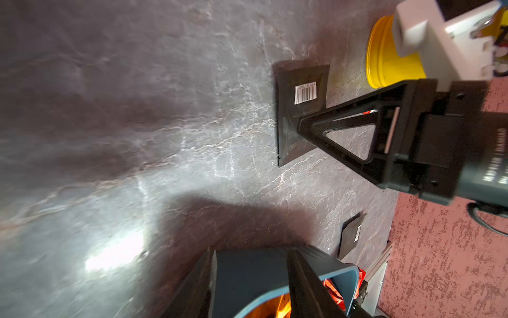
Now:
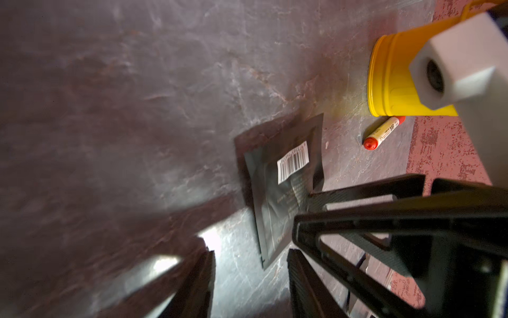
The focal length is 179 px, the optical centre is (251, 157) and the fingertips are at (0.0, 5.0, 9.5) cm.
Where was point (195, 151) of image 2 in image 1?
[236, 73]
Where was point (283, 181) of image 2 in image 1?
[298, 104]
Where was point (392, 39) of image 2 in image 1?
[388, 20]
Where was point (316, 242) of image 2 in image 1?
[310, 129]
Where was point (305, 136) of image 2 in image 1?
[315, 78]
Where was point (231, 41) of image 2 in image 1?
[260, 7]
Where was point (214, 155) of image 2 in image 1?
[246, 79]
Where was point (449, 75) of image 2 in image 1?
[403, 26]
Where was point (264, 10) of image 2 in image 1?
out of view
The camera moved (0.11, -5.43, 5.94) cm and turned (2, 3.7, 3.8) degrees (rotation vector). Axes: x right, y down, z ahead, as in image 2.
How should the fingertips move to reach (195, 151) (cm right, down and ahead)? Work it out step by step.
In image 1: (236, 73)
Lens distortion: small, but non-square pixels can throw off triangulation
Depth by eye ≈ 8.4 cm
Right of the camera = (x - centre x) · depth / focal length = (195 - 251) · 8.4 / 179 = -2.6 cm
Down from the camera = (y - centre y) · depth / focal length = (151 - 157) · 8.4 / 179 = -0.3 cm
Offset = (right, down, depth) - fingertips = (-2.6, -0.3, 8.4) - (0.0, 5.0, 9.5) = (-2.6, -5.3, -1.1) cm
Between the fingers? no
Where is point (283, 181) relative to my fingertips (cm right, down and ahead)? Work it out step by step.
In image 1: (298, 104)
Lens distortion: small, but non-square pixels can throw off triangulation
Depth by eye ≈ 12.8 cm
Right of the camera = (x - centre x) · depth / focal length = (283 - 251) · 12.8 / 179 = 2.3 cm
Down from the camera = (y - centre y) · depth / focal length = (181 - 157) · 12.8 / 179 = 1.7 cm
Offset = (right, down, depth) - fingertips = (2.3, 1.7, 12.8) - (0.0, 5.0, 9.5) = (2.3, -3.3, 3.3) cm
Between the fingers? no
